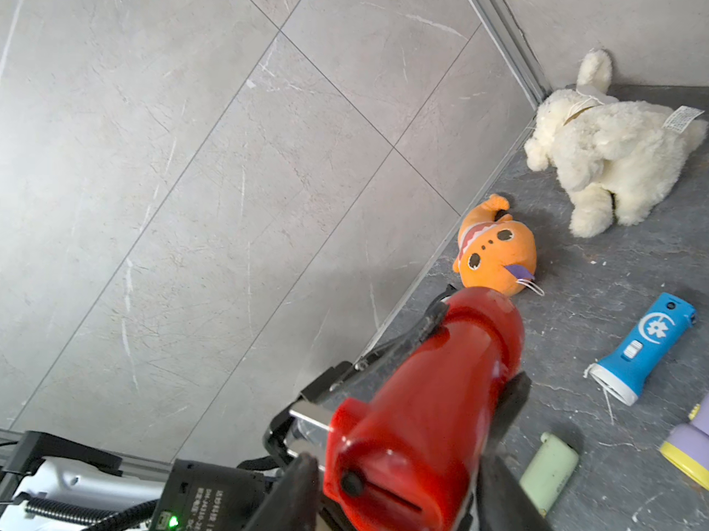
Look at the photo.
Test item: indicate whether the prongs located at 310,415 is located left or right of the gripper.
left

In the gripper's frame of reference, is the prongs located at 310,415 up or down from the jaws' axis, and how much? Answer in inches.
down by 1.3 inches

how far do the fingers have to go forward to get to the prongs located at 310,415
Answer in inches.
approximately 1.8 inches

